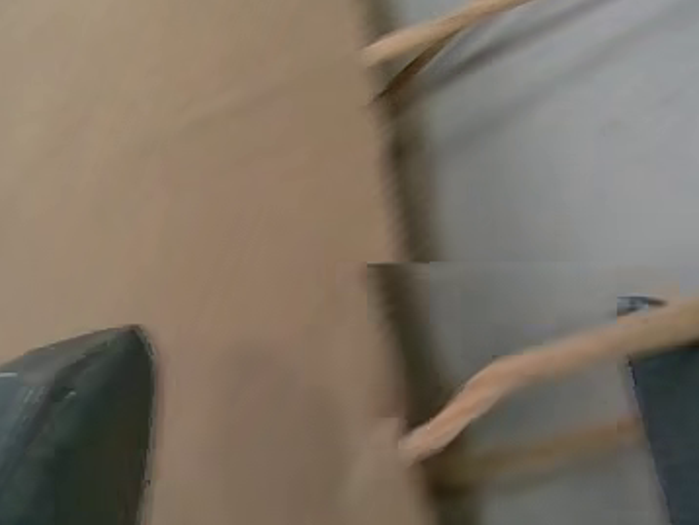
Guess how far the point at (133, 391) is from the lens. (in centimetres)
8.7
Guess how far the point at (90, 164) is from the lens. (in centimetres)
14.9
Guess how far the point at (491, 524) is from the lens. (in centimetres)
10.4
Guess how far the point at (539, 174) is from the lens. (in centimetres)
12.7
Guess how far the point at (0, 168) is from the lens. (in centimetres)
16.1
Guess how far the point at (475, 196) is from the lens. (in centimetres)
13.1
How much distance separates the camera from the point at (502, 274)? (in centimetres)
12.3
